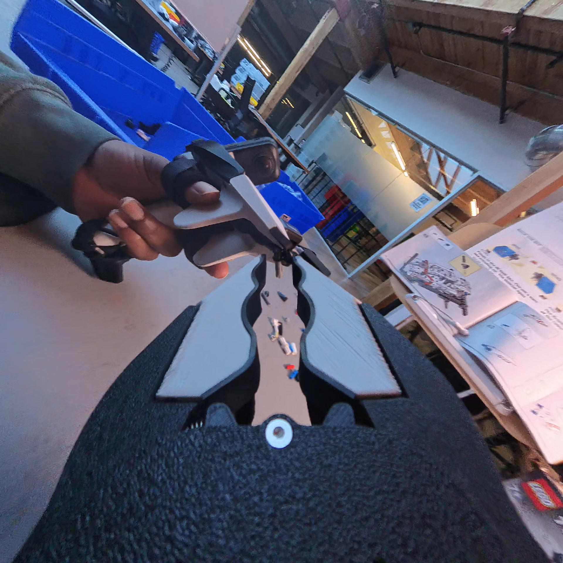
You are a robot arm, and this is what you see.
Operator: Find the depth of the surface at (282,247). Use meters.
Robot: 0.146 meters.
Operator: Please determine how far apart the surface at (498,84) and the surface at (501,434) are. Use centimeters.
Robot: 473.4 centimeters.
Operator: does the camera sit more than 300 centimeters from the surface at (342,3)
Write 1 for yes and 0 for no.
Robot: 1
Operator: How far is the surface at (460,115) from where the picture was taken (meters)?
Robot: 3.742 meters.
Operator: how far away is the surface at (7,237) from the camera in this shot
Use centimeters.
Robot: 17.9 centimeters.
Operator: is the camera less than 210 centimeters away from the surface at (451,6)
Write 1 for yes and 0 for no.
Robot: 0
